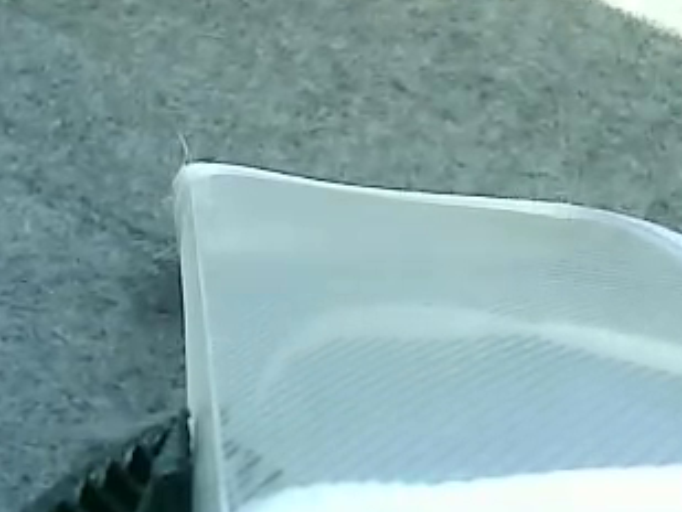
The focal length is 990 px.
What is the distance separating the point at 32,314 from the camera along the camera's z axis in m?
0.287

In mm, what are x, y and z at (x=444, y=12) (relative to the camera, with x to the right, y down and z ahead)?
(35, -84, 357)

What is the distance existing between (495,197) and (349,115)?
0.177 ft

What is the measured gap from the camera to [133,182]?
311 mm

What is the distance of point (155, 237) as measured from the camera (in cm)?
30.3

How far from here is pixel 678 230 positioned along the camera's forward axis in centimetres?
32.7

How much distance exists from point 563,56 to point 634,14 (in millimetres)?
33

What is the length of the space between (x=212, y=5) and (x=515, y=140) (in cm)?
11.2

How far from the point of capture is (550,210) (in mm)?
322

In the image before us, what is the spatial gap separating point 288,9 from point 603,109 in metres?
0.111

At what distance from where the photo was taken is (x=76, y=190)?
0.308 m

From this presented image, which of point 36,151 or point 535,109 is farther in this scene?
point 535,109

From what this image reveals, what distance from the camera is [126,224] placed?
0.305 metres

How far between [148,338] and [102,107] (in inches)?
3.31

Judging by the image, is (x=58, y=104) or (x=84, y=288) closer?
(x=84, y=288)

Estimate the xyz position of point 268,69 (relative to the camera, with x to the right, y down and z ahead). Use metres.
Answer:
(-0.025, -0.063, 0.337)

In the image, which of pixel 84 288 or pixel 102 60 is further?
pixel 102 60

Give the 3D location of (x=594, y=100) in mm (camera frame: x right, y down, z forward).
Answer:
(83, -51, 347)

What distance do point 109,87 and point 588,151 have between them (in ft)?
0.517

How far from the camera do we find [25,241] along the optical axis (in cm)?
29.8

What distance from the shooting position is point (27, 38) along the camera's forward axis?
33.2cm
